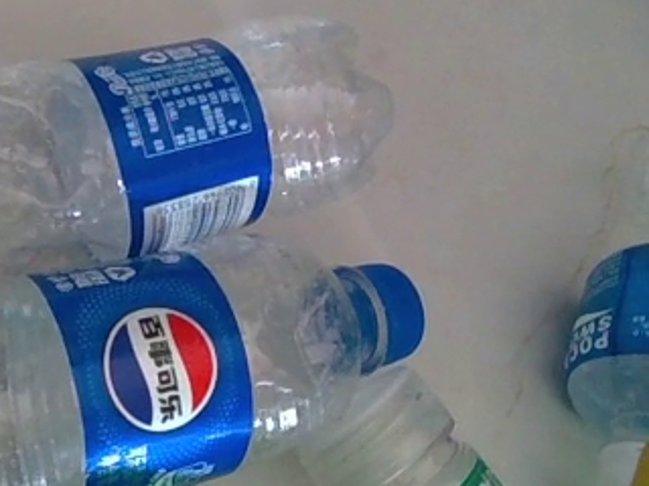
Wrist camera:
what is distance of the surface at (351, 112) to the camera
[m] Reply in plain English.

Along the camera's viewing axis, the surface at (351, 112) is 0.226 meters out.

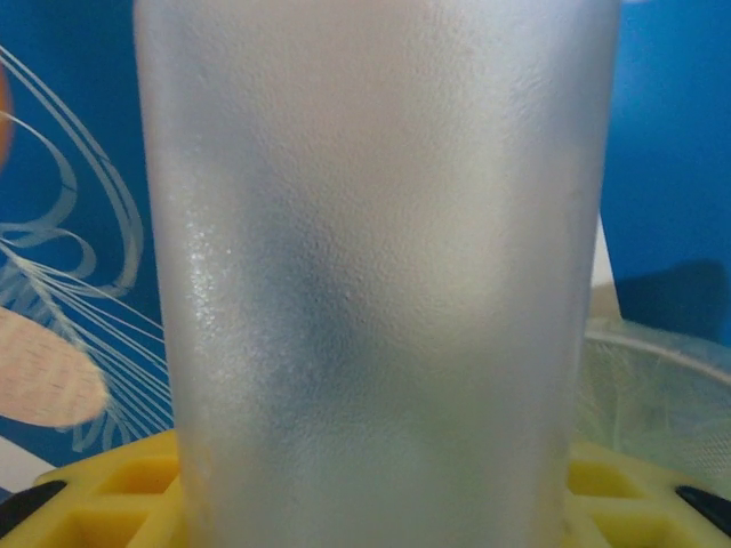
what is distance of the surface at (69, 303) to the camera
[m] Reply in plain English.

Along the camera's viewing axis, the surface at (69, 303) is 0.281 meters out.

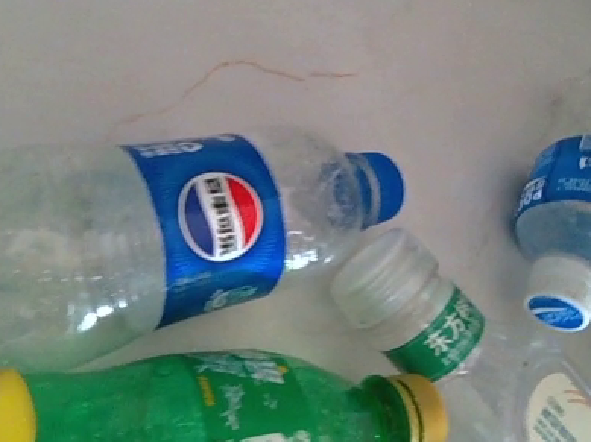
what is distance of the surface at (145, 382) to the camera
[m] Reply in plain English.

Along the camera's viewing axis, the surface at (145, 382) is 0.162 meters out.

